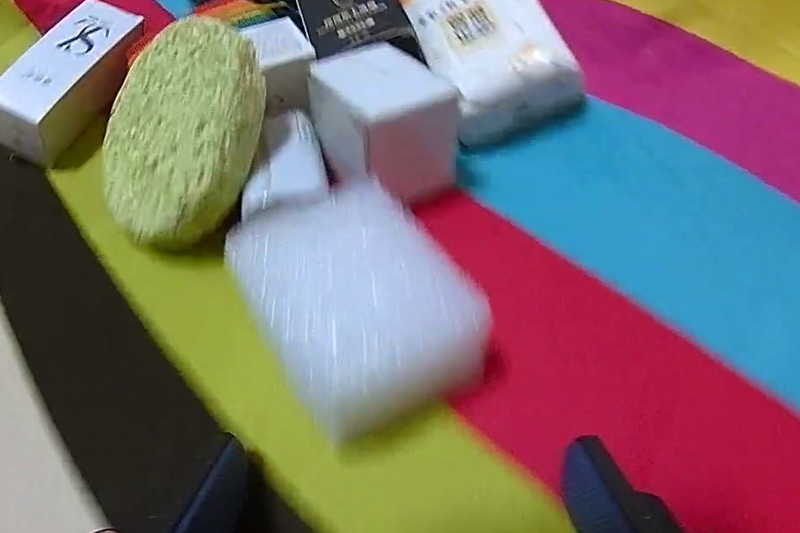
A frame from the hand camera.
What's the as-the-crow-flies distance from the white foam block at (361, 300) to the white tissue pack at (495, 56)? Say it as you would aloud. Eleven centimetres.
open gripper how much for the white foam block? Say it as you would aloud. Five centimetres.
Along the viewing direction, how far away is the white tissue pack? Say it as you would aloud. Seventeen centimetres.
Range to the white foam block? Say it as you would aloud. Twelve centimetres.
